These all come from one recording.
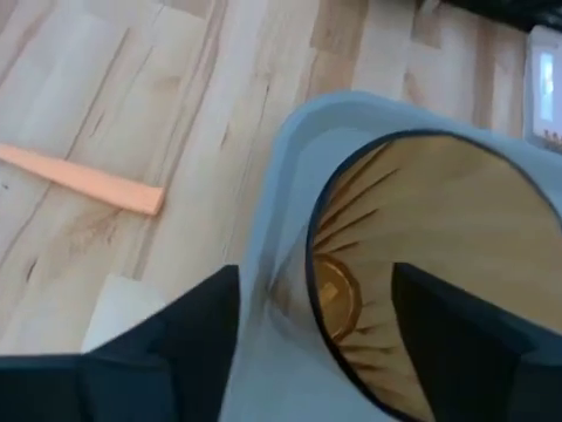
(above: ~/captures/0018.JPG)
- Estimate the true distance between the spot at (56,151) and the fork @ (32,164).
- 0.7 inches
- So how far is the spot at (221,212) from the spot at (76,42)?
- 6.7 inches
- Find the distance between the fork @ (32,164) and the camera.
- 9.7 inches
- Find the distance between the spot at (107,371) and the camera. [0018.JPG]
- 1.6 inches
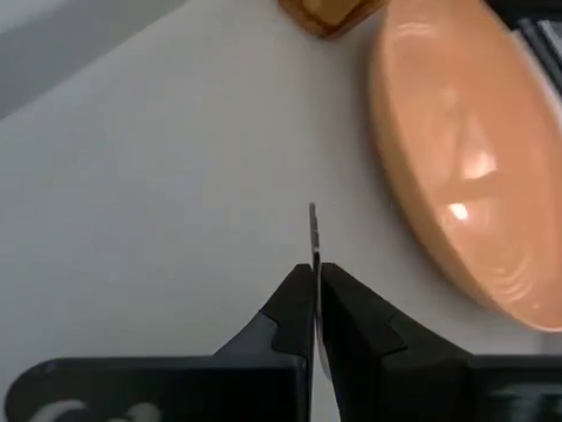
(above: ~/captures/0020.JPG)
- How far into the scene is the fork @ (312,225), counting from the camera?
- 6.8 inches
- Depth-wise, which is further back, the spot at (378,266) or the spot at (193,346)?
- the spot at (378,266)
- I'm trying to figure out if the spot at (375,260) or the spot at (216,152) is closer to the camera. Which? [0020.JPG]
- the spot at (216,152)
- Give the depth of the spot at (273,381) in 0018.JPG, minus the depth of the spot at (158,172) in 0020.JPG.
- 3.8 inches
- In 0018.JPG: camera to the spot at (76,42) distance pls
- 11.2 inches
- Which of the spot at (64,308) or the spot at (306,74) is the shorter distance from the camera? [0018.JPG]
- the spot at (64,308)
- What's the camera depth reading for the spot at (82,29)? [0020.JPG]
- 5.5 inches
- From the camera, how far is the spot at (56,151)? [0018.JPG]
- 10.2 inches
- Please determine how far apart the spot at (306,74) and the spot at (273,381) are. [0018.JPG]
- 9.3 inches
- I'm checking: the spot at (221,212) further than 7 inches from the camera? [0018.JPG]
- yes
